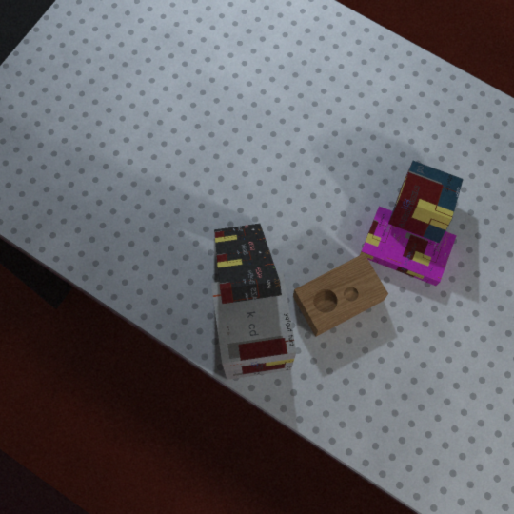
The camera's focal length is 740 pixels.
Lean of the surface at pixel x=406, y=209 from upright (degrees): 24 deg
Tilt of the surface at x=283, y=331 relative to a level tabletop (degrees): 0 deg
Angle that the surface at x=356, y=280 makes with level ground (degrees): 0 deg
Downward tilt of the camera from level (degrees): 73 deg
